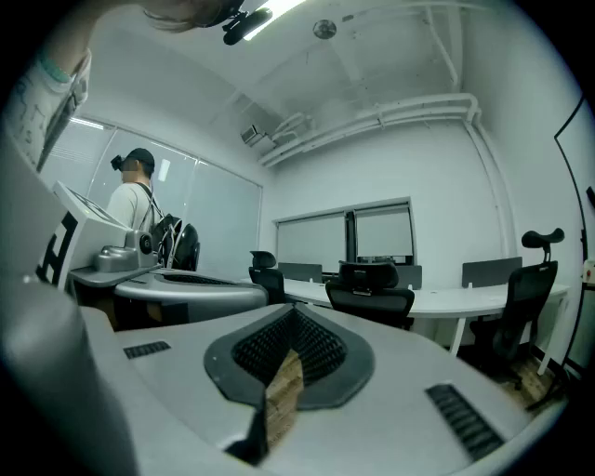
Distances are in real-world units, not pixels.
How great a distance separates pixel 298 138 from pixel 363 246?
69.05 inches

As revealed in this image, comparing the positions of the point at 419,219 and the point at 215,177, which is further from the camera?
the point at 215,177

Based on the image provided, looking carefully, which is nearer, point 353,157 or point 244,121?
point 353,157

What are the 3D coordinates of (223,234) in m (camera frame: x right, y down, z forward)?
(-1.026, -0.013, 1.845)

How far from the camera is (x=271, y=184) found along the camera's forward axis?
2582 millimetres

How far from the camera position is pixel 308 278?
1.843 metres

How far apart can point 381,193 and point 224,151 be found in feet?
7.530

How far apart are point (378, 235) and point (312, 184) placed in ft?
3.965

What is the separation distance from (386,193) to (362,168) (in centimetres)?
48.5

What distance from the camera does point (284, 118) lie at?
2.132 meters

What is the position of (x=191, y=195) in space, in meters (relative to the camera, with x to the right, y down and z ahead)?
(-1.325, -0.505, 1.510)

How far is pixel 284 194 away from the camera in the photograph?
7.970ft

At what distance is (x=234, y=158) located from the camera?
1.996m

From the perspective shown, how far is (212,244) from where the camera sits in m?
1.707

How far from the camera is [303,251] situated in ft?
7.187

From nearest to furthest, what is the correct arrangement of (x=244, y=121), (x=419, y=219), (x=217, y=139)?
(x=419, y=219), (x=217, y=139), (x=244, y=121)

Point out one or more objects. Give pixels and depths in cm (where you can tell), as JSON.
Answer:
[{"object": "chair", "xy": [373, 292], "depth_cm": 61.8}, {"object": "curved table", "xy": [466, 298]}, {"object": "backpack", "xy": [167, 232]}]

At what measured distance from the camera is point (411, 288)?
1.106 m
